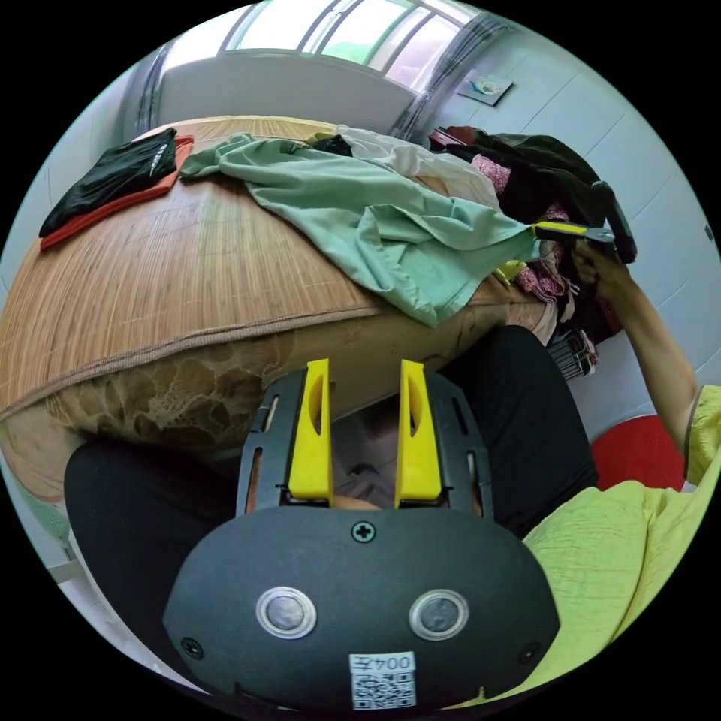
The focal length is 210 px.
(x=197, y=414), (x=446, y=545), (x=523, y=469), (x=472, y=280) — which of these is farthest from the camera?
(x=472, y=280)

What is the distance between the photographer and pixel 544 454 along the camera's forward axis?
0.229m

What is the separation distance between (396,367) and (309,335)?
0.490ft

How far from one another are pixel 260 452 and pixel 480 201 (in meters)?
0.791

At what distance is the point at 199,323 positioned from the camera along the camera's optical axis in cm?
15.4

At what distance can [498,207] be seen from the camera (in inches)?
18.32

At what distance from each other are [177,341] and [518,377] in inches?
19.20

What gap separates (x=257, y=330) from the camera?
0.573 ft

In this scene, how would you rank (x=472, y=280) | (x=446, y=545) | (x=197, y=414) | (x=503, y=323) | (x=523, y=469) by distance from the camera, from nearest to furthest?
(x=446, y=545), (x=197, y=414), (x=523, y=469), (x=472, y=280), (x=503, y=323)

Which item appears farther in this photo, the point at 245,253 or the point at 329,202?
the point at 329,202

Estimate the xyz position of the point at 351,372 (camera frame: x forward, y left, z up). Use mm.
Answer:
(260, 13, -6)

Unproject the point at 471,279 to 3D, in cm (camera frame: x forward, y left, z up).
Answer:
(31.5, -18.7, 15.1)

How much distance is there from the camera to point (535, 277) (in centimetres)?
57.4

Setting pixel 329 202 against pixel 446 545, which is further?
pixel 329 202

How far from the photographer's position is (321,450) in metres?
0.073

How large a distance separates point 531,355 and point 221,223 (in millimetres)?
571

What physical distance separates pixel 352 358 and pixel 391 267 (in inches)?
5.08

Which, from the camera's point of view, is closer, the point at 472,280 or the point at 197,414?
the point at 197,414

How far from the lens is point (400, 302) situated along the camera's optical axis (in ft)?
0.785

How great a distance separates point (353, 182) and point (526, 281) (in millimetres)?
575

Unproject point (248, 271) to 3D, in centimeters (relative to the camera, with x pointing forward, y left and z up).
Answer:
(19.5, 12.1, 10.3)

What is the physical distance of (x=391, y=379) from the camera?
1.062ft

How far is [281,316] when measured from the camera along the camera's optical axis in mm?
189
